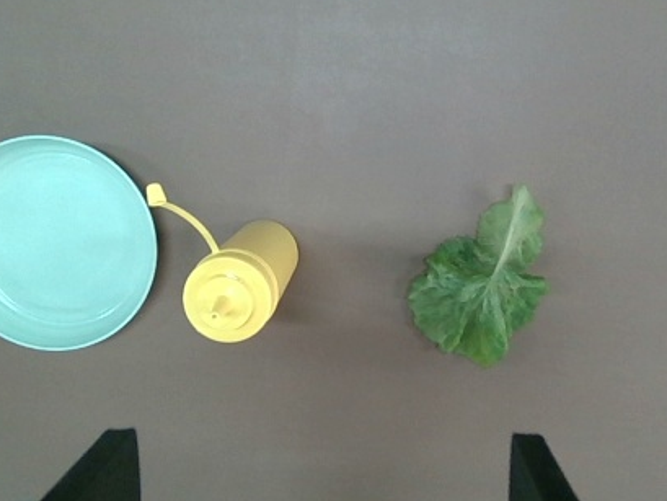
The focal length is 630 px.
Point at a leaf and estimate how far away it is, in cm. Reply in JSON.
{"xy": [475, 294], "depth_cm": 58.3}
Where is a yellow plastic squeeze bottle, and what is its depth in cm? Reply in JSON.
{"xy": [235, 286], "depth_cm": 42.5}
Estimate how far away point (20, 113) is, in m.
0.576
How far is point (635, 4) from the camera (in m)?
0.565
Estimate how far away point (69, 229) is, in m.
0.585
